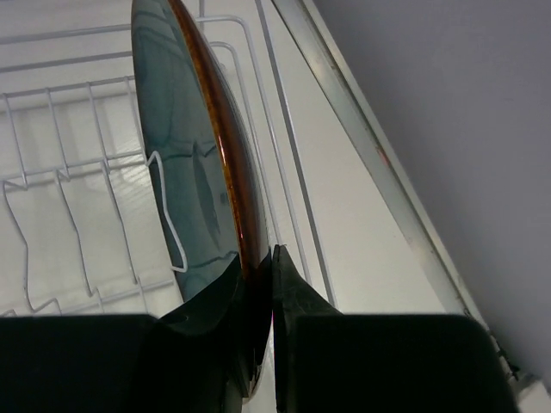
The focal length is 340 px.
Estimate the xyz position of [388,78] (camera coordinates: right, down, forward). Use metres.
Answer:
(0.109, -0.127, 0.330)

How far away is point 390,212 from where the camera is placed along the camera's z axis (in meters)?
0.35

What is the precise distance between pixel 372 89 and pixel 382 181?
0.326ft

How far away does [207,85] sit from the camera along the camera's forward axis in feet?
0.35

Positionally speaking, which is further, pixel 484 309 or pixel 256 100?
pixel 484 309

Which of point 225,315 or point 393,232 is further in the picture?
point 393,232

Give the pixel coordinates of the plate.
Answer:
(191, 172)

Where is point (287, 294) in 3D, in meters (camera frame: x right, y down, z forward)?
(0.003, 0.022, 0.089)

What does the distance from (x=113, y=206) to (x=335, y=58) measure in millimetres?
261

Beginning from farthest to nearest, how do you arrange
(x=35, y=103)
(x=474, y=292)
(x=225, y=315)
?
(x=474, y=292) → (x=35, y=103) → (x=225, y=315)

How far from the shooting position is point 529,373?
1.280 ft

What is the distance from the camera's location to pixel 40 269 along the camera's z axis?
27.4cm

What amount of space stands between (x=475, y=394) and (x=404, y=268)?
0.35m

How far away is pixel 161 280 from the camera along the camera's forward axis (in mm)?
296

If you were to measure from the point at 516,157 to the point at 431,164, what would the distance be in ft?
0.29

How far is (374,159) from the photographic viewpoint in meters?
0.35

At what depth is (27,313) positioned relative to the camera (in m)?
0.27

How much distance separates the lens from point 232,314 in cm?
7.7
